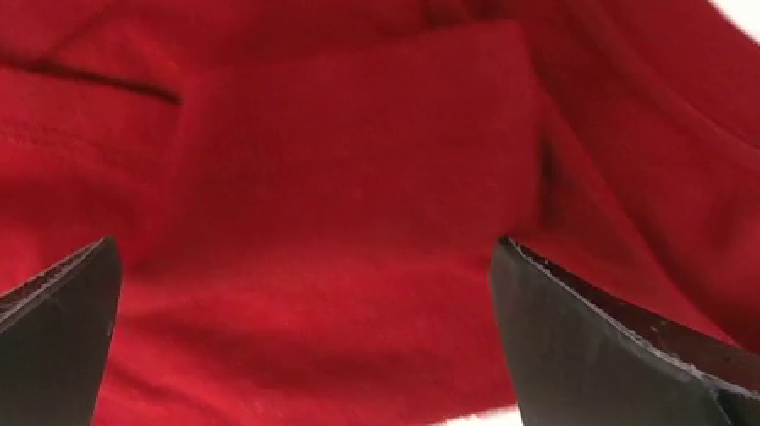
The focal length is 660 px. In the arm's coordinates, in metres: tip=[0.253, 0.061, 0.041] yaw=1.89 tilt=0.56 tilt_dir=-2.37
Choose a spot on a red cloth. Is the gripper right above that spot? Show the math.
Red cloth: pixel (305, 27)
Where the gripper would land: (317, 231)
Error right in the picture ≈ -0.007 m
Error up in the picture ≈ 0.046 m
Picture right, in the arm's axes = (cos(yaw), sin(yaw)) = (cos(1.89), sin(1.89)) = (-0.314, 0.949)
Picture up, in the arm's axes = (-sin(yaw), cos(yaw)) = (-0.949, -0.314)
Move = error right · picture right + error up · picture up = -0.007 · (-0.314, 0.949) + 0.046 · (-0.949, -0.314) = (-0.041, -0.021) m
Goal = tip + move = (0.253, 0.061) + (-0.041, -0.021) = (0.212, 0.040) m
Length of the move = √((-0.041)² + (-0.021)²) = 0.046 m
Lined up (within 0.02 m)? 0.046 ≥ 0.02, so no
